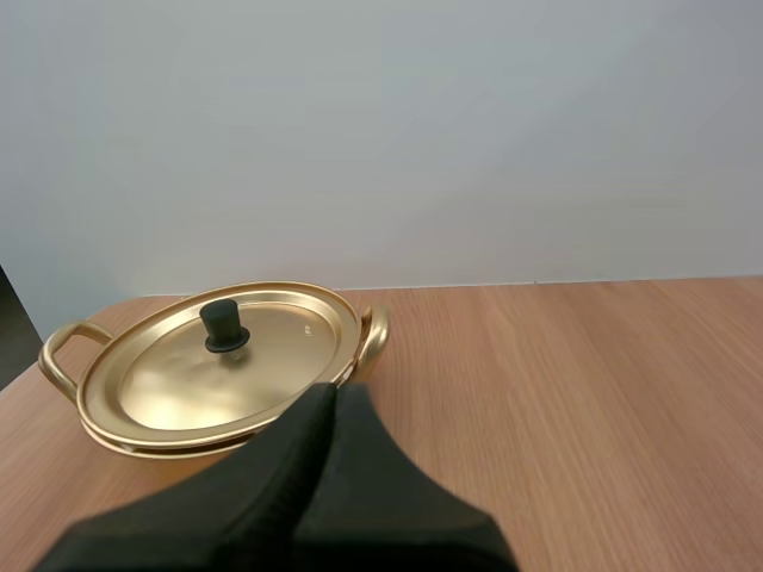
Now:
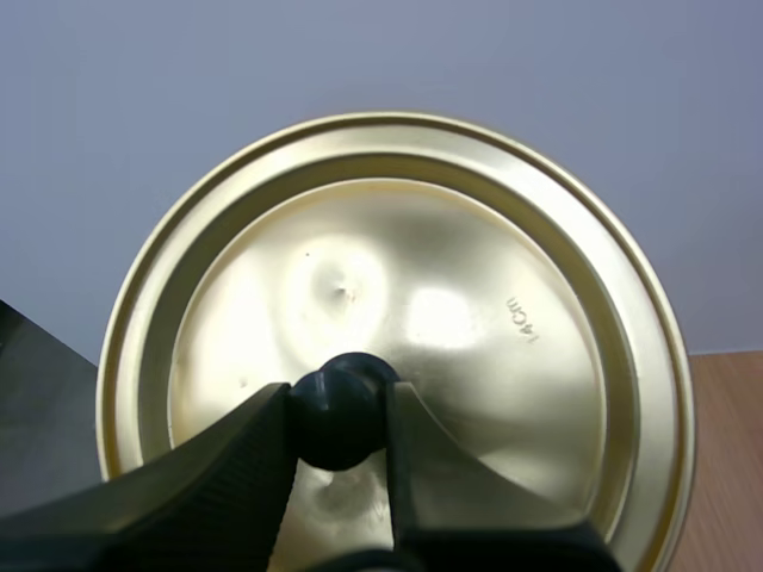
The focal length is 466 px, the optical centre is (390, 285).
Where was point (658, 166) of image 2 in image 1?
[476, 46]
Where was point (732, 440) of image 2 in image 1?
[561, 323]
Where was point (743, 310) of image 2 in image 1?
[567, 224]
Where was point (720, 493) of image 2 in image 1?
[545, 351]
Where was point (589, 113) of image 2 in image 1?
out of view
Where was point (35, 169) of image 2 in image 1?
out of view
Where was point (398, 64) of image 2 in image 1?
out of view
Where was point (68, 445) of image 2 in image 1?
out of view
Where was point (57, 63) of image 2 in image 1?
out of view
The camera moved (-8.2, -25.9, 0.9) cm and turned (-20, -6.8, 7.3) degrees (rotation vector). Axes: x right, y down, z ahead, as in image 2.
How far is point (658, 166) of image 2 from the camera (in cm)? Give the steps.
Same point in image 1: (476, 46)
Lens distortion: small
Without the rotation = (476, 46) rotated by (20, 6.8, -7.3) degrees = (517, -249)
Shift in y = -249 − 166 = -415 px
Pixels from centre = -249 − 285 = -534 px
Depth = (focal length × move down − pixels from centre × move ahead) / shift = (466 × (-25.9) − (-534) × 0.9) / (-415) = (-12069.4 − (-480.6)) / (-415) = -11588.8 / (-415) = 27.9 cm
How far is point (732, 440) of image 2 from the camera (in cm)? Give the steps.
Same point in image 1: (561, 323)
Lens distortion: small
Without the rotation = (561, 323) rotated by (20, 6.8, -7.3) degrees = (629, 126)
Shift in y = 126 − 440 = -314 px
Pixels from centre = 126 − 285 = -159 px
Depth = (focal length × move down − pixels from centre × move ahead) / shift = (466 × (-25.9) − (-159) × 0.9) / (-314) = (-12069.4 − (-143.1)) / (-314) = -11926.3 / (-314) = 38.0 cm
